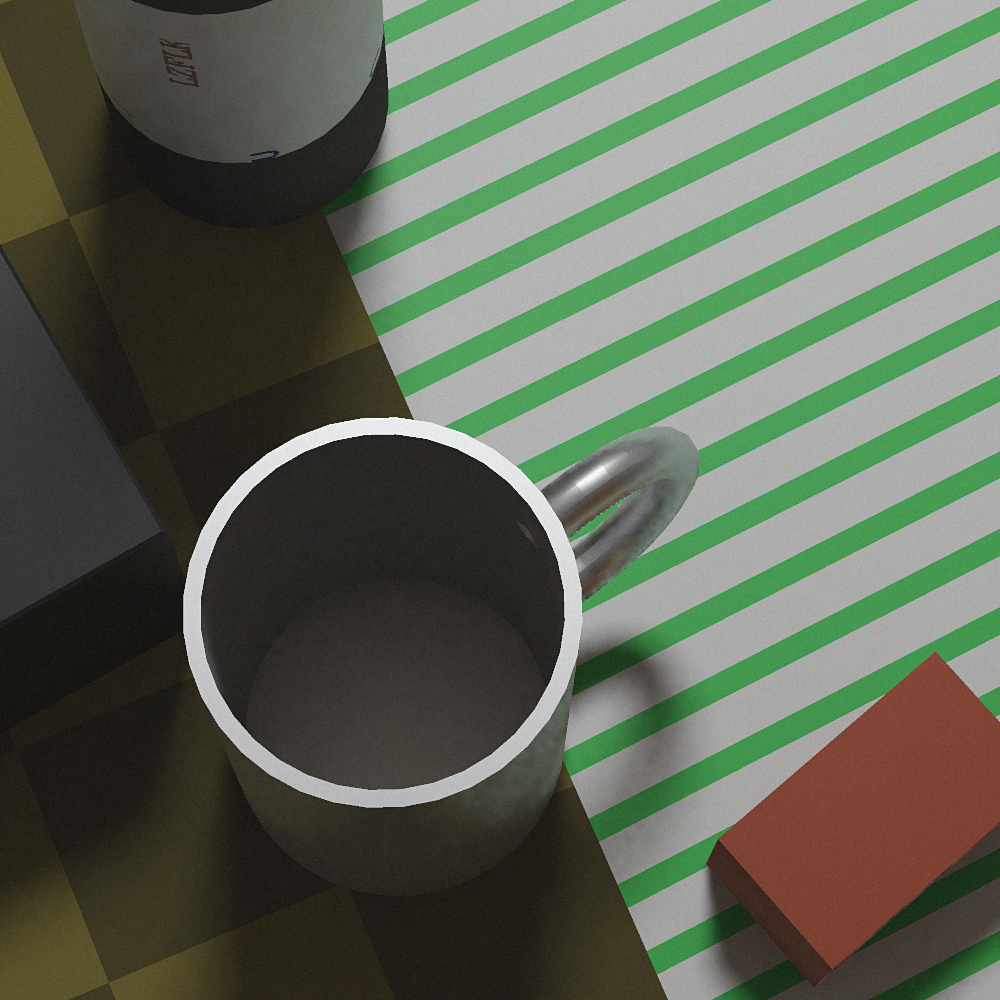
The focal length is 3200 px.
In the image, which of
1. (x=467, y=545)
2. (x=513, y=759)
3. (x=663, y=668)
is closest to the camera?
(x=513, y=759)

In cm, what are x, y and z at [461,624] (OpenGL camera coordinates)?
(-0.8, -2.6, -65.8)

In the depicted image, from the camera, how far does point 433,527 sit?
61.5 centimetres

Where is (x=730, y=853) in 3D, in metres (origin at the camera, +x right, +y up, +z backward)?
(0.044, -0.068, -0.616)

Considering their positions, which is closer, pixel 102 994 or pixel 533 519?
pixel 533 519

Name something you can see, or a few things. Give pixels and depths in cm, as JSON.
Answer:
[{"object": "block", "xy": [867, 820], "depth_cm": 61.8}]

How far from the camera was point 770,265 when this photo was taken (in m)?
0.682

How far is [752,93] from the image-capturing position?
692 millimetres

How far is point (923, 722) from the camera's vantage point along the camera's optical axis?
2.043 ft

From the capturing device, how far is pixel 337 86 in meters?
0.629

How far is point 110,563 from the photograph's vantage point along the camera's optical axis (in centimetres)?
58.8

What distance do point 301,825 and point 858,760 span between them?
4.43 inches

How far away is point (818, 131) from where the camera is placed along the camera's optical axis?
69.0cm

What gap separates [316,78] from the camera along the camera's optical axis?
0.617m

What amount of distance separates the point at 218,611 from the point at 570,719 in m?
0.107

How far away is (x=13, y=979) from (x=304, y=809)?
0.114m

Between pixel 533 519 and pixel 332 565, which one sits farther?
pixel 332 565

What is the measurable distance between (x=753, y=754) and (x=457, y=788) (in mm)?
131
